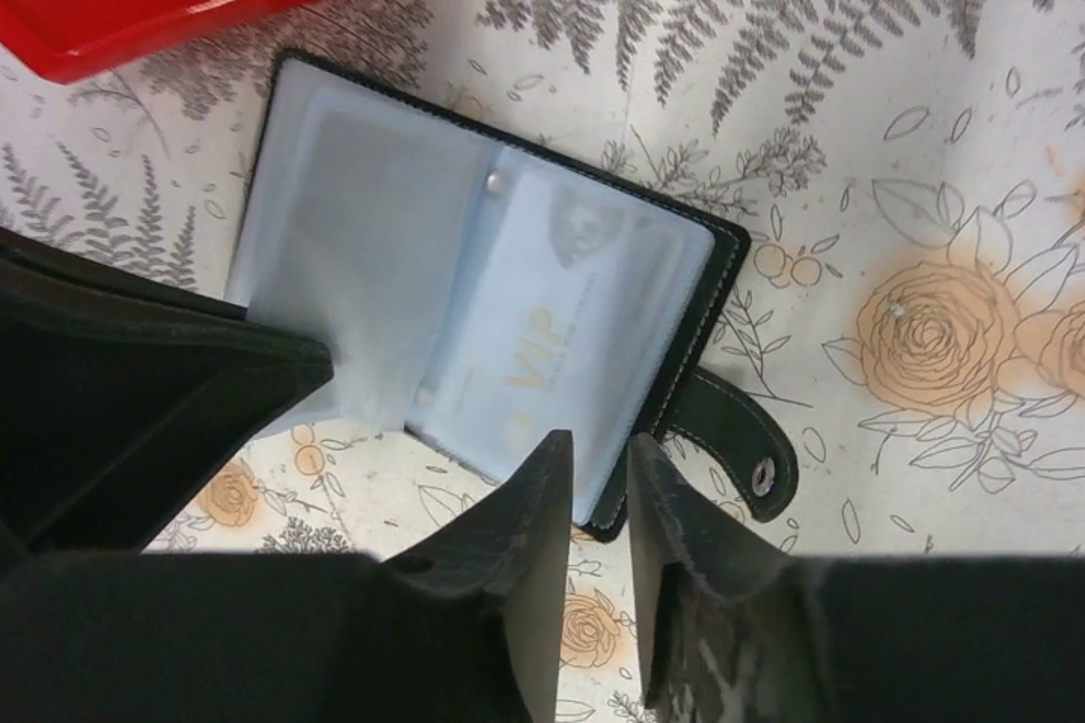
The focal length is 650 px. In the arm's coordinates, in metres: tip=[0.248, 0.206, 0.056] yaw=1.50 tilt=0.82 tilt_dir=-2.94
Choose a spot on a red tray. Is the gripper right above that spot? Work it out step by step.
Red tray: pixel (71, 38)
Spot straight below the gripper: (645, 415)
Error right in the image ≈ -0.174 m
Error up in the image ≈ 0.116 m
Image right, in the arm's axes = (cos(yaw), sin(yaw)) = (cos(1.50), sin(1.50)) = (0.071, 0.997)
Image up, in the arm's axes = (-sin(yaw), cos(yaw)) = (-0.997, 0.071)
Move = error right · image right + error up · image up = -0.174 · (0.071, 0.997) + 0.116 · (-0.997, 0.071) = (-0.128, -0.165) m
New position = tip + move = (0.248, 0.206) + (-0.128, -0.165) = (0.120, 0.041) m
Distance to move = √((-0.128)² + (-0.165)²) = 0.209 m
Lined up (within 0.02 m)? 0.209 ≥ 0.02, so no
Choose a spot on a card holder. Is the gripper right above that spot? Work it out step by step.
Card holder: pixel (505, 285)
Spot straight below the gripper: (645, 415)
Error right in the image ≈ -0.044 m
Error up in the image ≈ 0.039 m
Image right, in the arm's axes = (cos(yaw), sin(yaw)) = (cos(1.50), sin(1.50)) = (0.071, 0.997)
Image up, in the arm's axes = (-sin(yaw), cos(yaw)) = (-0.997, 0.071)
Move = error right · image right + error up · image up = -0.044 · (0.071, 0.997) + 0.039 · (-0.997, 0.071) = (-0.042, -0.041) m
New position = tip + move = (0.248, 0.206) + (-0.042, -0.041) = (0.206, 0.165) m
Distance to move = √((-0.042)² + (-0.041)²) = 0.059 m
Lined up (within 0.02 m)? 0.059 ≥ 0.02, so no
